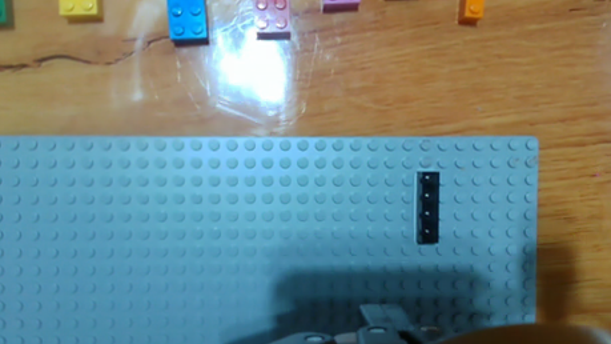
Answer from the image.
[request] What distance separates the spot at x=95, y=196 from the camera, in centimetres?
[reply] 26.8 centimetres
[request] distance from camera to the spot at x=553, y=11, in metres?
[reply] 0.283 metres
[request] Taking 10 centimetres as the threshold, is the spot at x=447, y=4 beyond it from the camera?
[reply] yes
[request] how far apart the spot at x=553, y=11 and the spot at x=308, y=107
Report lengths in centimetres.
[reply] 12.0 centimetres
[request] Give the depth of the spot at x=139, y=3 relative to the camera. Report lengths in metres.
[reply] 0.270 metres
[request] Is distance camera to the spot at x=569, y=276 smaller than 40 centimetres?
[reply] yes
